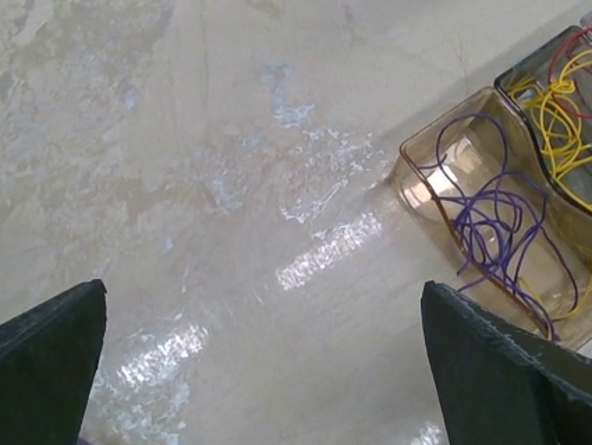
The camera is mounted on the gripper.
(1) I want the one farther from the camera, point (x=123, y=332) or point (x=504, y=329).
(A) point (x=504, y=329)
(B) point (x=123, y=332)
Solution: B
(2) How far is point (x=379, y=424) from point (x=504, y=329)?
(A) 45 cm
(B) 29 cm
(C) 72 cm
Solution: B
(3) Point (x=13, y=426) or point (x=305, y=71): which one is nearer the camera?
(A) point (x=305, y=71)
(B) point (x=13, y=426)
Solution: B
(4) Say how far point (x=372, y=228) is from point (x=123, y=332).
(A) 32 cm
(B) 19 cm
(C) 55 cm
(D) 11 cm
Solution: B
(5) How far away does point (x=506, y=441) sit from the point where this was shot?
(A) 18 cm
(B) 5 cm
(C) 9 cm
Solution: C
